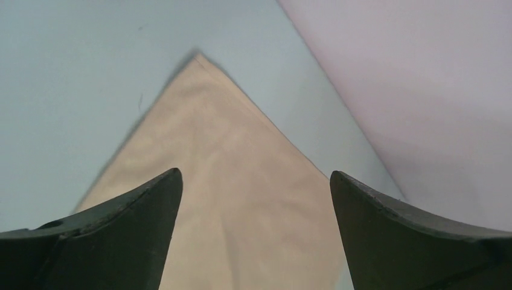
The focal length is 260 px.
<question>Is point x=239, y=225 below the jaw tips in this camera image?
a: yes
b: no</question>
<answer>a</answer>
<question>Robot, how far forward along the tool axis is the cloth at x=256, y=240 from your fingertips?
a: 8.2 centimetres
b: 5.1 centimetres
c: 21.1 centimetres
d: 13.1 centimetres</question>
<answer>b</answer>
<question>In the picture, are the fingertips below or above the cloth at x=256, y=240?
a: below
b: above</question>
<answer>b</answer>
